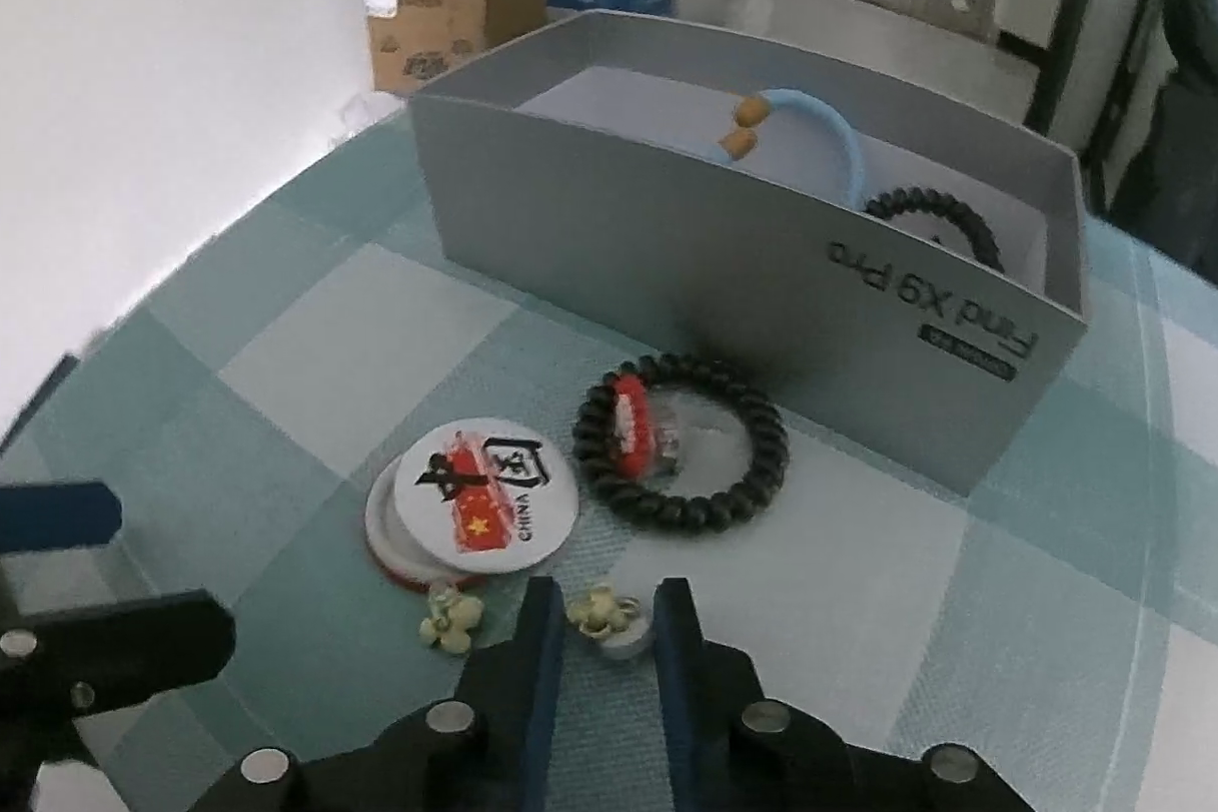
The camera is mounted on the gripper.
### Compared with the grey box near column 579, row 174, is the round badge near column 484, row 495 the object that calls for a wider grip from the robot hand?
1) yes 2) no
2

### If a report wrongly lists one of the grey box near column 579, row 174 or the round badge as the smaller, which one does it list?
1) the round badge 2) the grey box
2

